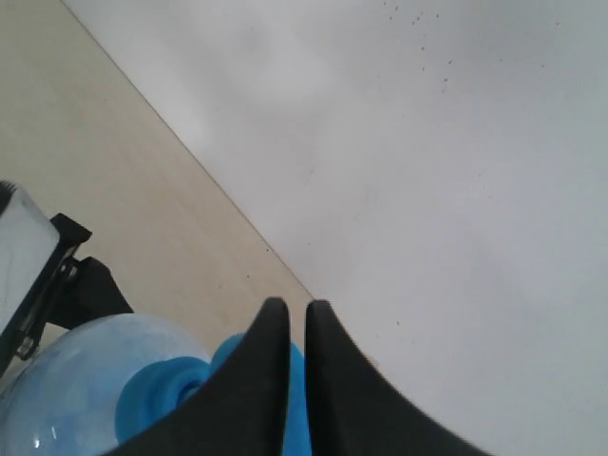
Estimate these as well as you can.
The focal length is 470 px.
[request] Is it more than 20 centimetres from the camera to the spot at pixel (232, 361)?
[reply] no
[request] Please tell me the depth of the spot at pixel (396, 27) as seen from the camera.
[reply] Roughly 35.5 centimetres.
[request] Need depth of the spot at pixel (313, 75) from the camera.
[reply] Roughly 41.2 centimetres.
